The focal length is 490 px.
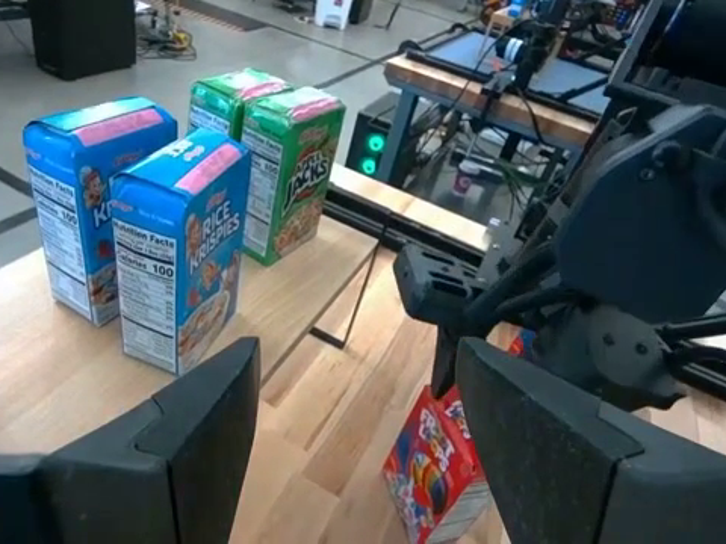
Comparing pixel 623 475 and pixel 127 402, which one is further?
pixel 127 402

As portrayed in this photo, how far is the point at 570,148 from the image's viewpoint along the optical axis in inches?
60.56

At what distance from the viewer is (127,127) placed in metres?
0.254

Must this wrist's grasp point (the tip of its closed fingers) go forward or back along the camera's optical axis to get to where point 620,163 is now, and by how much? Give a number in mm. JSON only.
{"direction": "forward", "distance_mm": 73}

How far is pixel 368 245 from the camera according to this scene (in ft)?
1.486

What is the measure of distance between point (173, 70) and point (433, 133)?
6.401 ft

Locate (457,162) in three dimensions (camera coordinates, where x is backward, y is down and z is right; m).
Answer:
(-2.723, -0.596, 0.507)

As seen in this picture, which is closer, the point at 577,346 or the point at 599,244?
the point at 599,244

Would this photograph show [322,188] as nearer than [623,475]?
No

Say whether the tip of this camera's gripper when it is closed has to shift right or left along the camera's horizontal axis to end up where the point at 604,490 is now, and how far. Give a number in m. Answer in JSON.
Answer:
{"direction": "right", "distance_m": 0.029}

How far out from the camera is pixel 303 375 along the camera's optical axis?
1.647 ft

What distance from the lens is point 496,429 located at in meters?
0.090

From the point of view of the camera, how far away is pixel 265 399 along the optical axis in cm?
46.6

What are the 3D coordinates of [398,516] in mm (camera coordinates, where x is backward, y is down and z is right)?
(-411, 205, 29)

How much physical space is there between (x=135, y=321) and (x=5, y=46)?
3926 mm

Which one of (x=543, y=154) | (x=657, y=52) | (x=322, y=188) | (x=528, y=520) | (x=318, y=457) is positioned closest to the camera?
(x=528, y=520)

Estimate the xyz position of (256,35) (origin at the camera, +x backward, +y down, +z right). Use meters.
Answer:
(-4.548, -2.233, -1.010)

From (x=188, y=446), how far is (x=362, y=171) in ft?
7.724

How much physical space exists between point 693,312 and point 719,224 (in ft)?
0.118

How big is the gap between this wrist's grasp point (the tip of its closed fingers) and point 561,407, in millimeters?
45

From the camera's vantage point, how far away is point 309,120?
0.339 m

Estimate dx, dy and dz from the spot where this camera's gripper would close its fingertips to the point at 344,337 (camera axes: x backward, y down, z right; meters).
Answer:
(-0.450, 0.055, -0.023)

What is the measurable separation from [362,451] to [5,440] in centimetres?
29.6

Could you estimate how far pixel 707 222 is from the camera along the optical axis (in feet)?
0.582

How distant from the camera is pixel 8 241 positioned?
172.5cm

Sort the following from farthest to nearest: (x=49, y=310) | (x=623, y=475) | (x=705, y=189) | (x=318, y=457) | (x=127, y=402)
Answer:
(x=318, y=457) > (x=49, y=310) > (x=127, y=402) > (x=705, y=189) > (x=623, y=475)

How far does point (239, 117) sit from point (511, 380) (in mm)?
301
